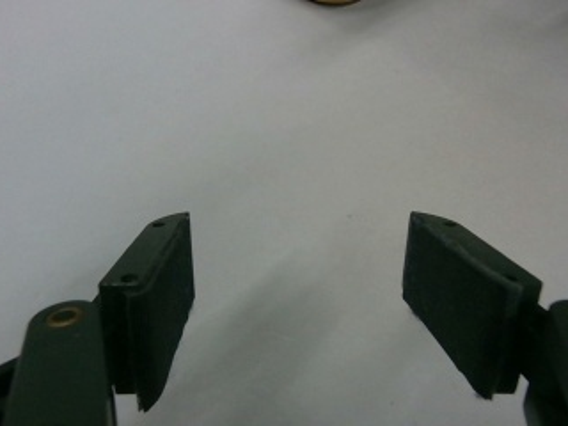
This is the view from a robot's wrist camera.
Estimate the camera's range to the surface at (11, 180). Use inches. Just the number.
5.9
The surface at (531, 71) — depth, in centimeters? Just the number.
20.3
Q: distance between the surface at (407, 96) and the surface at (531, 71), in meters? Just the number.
0.072
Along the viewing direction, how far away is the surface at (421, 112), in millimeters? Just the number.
183
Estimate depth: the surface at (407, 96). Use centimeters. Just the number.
18.8
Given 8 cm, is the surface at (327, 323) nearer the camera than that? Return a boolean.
false
